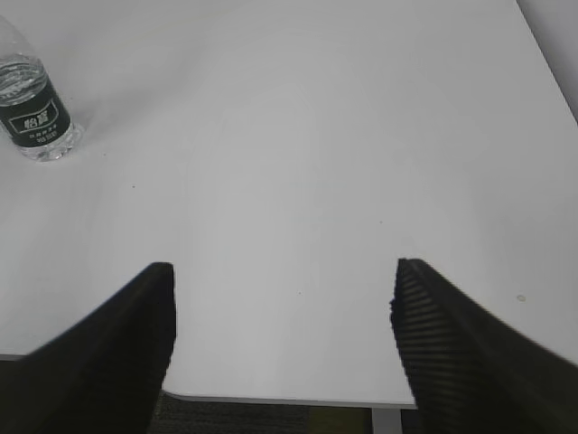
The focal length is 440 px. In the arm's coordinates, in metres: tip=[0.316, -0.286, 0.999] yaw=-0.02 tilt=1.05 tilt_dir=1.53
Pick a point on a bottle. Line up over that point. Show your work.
Bottle: at (33, 103)
Where the gripper would land: below the image
Gap right in the image ~ -0.204 m
Gap up in the image ~ 0.243 m
Image right, in the arm's axes = (cos(yaw), sin(yaw)) = (cos(-0.02), sin(-0.02)) = (1.000, -0.020)
Image up, in the arm's axes = (-sin(yaw), cos(yaw)) = (0.020, 1.000)
Move = gap right * image right + gap up * image up = -0.204 * (1.000, -0.020) + 0.243 * (0.020, 1.000) = (-0.199, 0.247) m
Goal = tip + move = (0.316, -0.286) + (-0.199, 0.247) = (0.117, -0.039) m
Length of the move = sqrt((-0.199)**2 + 0.247**2) = 0.317 m
Lined up before the move (within 0.02 m)? 0.317 >= 0.02, so no
